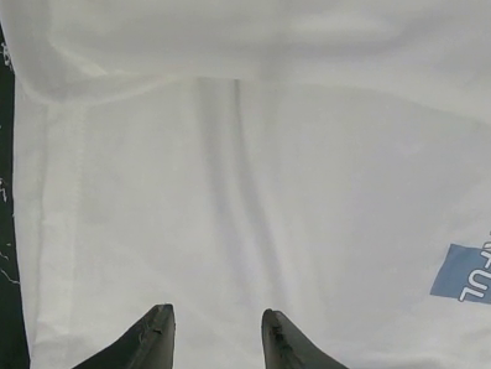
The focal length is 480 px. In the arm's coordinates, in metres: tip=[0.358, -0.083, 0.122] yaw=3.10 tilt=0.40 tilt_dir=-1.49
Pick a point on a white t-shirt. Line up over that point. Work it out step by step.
White t-shirt: pixel (224, 160)
Spot straight below the gripper: (231, 197)
Error right in the image: about -0.004 m
Error up in the image: about 0.019 m
Image right, in the arm's axes = (cos(yaw), sin(yaw)) = (cos(3.10), sin(3.10)) = (-0.999, 0.042)
Image up, in the arm's axes = (-sin(yaw), cos(yaw)) = (-0.042, -0.999)
Move = error right * image right + error up * image up = -0.004 * (-0.999, 0.042) + 0.019 * (-0.042, -0.999) = (0.003, -0.019) m
Goal = tip + move = (0.358, -0.083) + (0.003, -0.019) = (0.361, -0.102) m
Distance to move = sqrt(0.003^2 + (-0.019)^2) = 0.019 m
Lined up to begin with (within 0.02 m)? 0.019 < 0.02, so yes
